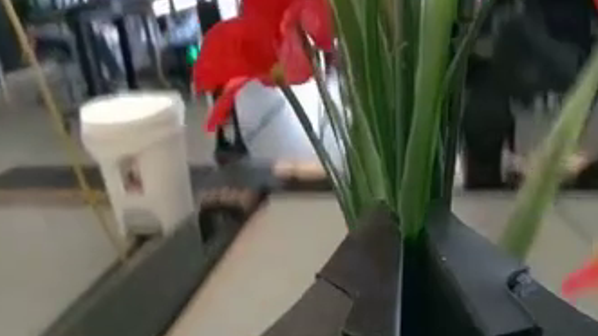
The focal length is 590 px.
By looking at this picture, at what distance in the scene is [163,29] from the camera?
4.637 meters

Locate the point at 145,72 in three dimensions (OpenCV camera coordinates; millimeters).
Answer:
(-1183, -744, 4649)

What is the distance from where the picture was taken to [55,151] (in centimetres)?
415.0

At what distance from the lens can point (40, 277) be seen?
8.680 ft

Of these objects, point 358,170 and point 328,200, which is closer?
point 358,170

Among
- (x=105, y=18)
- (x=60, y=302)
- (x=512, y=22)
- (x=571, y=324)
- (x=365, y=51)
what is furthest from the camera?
(x=105, y=18)

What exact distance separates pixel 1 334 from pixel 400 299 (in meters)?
2.538

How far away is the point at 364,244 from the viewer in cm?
8.5

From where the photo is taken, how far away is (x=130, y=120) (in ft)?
8.626

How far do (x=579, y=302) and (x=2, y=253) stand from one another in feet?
9.339

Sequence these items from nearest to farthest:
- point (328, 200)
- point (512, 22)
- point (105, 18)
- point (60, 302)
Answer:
point (512, 22) < point (328, 200) < point (60, 302) < point (105, 18)

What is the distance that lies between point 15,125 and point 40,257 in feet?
8.100

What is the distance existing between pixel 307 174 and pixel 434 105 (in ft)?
3.048

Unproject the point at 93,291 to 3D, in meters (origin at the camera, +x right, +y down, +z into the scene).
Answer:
(-0.825, 0.497, 2.474)

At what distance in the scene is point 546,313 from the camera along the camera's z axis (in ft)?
0.209

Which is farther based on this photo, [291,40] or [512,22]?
[512,22]

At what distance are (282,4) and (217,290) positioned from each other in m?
0.659

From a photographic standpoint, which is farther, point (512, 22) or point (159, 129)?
point (159, 129)

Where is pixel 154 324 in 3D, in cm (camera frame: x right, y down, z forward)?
(-16.1, 17.6, 68.8)

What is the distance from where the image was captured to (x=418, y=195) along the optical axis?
10.1cm

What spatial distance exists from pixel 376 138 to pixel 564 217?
2.522ft

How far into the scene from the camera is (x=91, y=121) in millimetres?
2679

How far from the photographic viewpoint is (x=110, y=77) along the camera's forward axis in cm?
452.0
